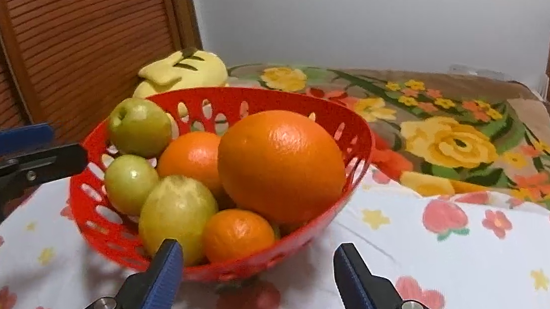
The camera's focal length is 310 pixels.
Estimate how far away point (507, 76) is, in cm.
149.0
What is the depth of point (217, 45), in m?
2.214
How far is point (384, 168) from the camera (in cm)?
72.1
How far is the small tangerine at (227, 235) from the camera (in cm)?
18.5
